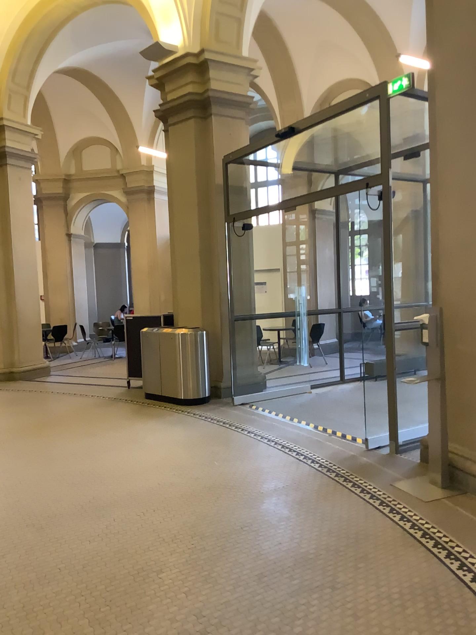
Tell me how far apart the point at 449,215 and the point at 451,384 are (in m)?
1.25

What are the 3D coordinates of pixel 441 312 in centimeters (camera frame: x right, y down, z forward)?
(151, 1, 389)

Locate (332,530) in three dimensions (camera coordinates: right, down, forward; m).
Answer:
(0.58, 1.35, 3.23)

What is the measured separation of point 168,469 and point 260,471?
78cm

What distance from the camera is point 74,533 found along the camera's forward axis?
3.33m

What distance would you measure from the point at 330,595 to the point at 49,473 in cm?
272

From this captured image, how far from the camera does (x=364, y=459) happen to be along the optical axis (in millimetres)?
4465

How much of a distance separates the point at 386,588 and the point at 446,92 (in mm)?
3354

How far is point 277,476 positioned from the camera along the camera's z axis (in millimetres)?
4191

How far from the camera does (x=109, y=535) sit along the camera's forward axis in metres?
3.28

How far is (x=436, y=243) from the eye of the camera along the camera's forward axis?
4016 mm

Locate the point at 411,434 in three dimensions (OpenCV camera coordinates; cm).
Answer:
(156, 110, 472)

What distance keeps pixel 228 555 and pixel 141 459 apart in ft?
6.23

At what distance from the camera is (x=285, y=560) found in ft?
9.53

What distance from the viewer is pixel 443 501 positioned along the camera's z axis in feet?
11.8

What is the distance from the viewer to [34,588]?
9.02 ft

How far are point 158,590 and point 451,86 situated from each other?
12.6 feet

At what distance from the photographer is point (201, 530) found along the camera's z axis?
3297 millimetres
